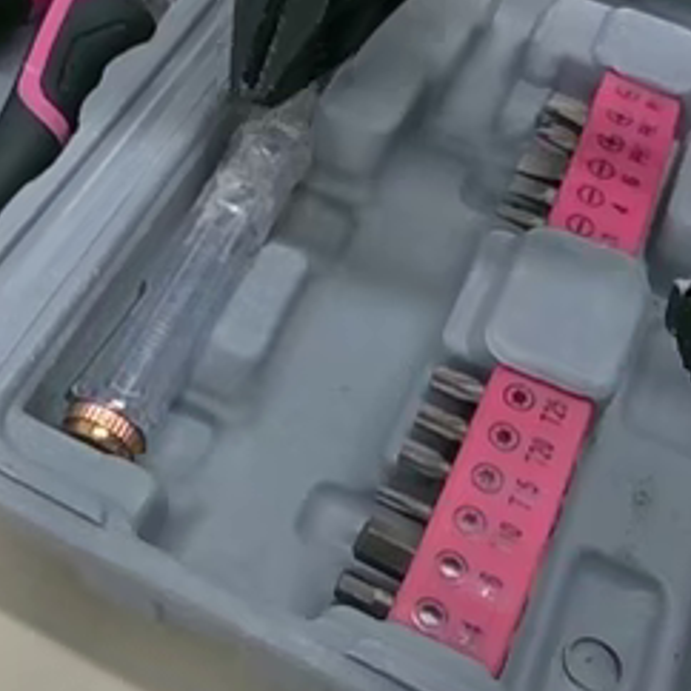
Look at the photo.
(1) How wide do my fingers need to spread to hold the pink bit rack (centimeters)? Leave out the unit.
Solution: 1.6
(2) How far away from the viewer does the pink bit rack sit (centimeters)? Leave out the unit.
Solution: 16.1
